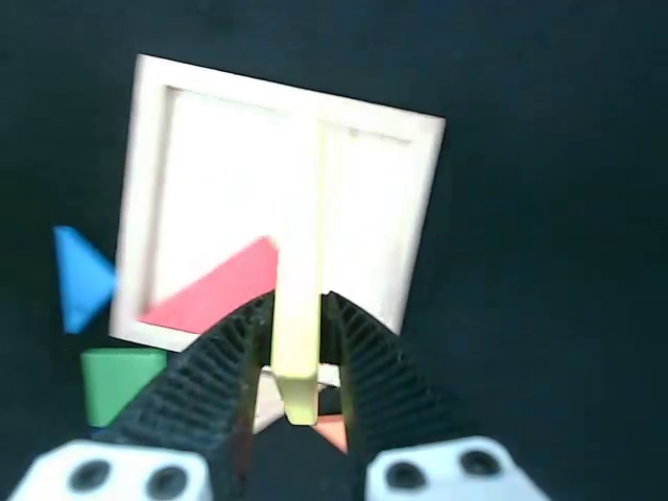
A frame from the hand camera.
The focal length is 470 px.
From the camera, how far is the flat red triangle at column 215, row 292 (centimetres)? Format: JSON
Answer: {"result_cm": 20.6}
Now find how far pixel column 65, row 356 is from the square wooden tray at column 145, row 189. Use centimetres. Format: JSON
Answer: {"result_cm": 9.0}
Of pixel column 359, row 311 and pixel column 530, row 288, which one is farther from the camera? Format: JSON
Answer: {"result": "pixel column 530, row 288"}
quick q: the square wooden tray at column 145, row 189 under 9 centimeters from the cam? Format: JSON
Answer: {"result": false}
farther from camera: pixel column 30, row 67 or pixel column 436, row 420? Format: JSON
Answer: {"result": "pixel column 30, row 67"}
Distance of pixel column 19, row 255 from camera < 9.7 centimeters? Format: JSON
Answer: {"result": false}
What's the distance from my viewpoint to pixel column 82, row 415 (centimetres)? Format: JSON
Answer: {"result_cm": 22.6}
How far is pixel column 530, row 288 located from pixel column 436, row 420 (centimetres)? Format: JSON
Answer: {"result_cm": 13.0}
